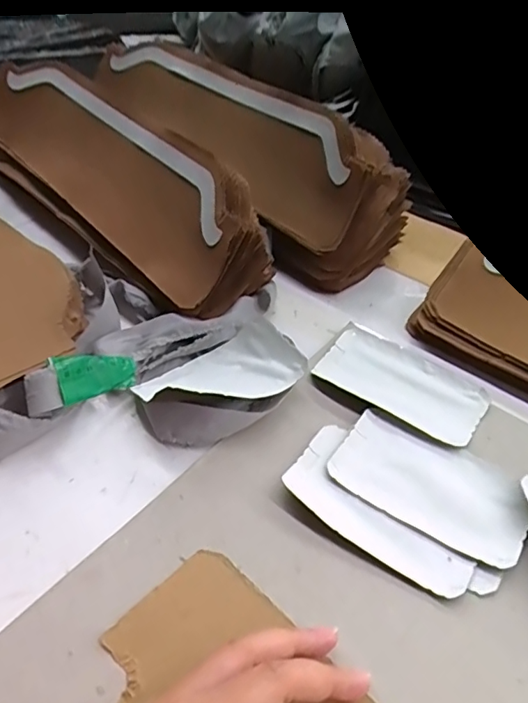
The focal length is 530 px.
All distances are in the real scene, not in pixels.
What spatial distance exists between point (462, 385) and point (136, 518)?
0.25 meters

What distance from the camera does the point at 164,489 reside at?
1.102 ft

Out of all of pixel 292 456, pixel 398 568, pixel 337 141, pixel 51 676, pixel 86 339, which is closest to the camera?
pixel 51 676

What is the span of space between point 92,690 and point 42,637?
0.04 meters

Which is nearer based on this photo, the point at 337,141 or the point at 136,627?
the point at 136,627

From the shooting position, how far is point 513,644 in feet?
0.90

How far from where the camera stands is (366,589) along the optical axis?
0.29 metres

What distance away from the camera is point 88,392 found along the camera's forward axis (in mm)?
363

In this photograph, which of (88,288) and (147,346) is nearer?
(147,346)

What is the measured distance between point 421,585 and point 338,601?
47 millimetres

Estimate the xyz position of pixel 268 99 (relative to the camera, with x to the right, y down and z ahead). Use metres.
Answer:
(0.004, -0.241, 0.511)

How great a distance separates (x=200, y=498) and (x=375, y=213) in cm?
27.5

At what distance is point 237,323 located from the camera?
0.41 metres

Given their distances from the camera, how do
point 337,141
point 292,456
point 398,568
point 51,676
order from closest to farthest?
point 51,676, point 398,568, point 292,456, point 337,141

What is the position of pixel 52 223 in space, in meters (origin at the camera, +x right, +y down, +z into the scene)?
(-0.210, -0.128, 0.530)

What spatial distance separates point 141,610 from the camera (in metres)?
0.28

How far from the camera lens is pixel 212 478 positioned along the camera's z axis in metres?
0.34

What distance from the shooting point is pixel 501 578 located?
29.7cm

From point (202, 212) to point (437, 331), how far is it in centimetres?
20.5

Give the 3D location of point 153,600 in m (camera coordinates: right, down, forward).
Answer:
(-0.060, 0.134, 0.288)

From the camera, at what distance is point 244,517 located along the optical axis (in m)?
0.32

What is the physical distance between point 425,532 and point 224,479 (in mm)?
125

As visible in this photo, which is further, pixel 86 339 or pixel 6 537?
pixel 86 339
